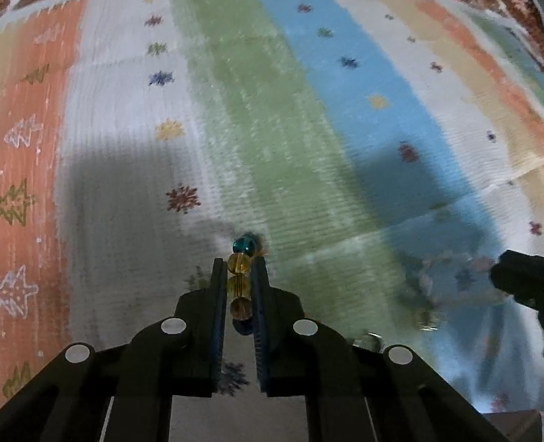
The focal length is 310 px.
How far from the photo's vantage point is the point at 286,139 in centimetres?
23.2

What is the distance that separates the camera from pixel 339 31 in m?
0.31

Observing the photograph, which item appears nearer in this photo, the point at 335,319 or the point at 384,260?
the point at 335,319

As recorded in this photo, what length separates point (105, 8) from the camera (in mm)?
276

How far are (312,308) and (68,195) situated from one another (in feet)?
0.59

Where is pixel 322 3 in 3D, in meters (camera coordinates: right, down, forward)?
(0.077, -0.290, 0.341)

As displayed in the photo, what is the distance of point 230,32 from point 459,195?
0.910 feet

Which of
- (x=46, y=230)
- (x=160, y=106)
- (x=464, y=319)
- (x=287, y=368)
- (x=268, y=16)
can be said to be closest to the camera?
(x=287, y=368)

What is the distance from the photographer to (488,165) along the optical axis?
26.3cm

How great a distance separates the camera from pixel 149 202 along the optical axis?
192 millimetres

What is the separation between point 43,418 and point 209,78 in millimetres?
264

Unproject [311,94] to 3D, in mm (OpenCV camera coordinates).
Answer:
(37, -111, 257)

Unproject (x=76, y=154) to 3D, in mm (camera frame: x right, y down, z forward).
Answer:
(-146, -48, 194)

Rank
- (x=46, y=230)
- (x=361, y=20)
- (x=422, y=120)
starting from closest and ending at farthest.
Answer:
(x=46, y=230) < (x=422, y=120) < (x=361, y=20)

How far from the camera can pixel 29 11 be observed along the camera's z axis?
0.860 feet

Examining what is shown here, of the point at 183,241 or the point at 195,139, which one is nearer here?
the point at 183,241

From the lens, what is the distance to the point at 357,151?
9.39 inches

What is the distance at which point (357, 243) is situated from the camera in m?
0.20

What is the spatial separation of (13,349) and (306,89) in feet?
1.01

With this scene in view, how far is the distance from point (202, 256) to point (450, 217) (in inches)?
7.77

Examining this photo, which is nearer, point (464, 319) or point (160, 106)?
point (464, 319)

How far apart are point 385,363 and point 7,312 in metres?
0.21

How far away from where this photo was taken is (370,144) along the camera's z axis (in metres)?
0.24
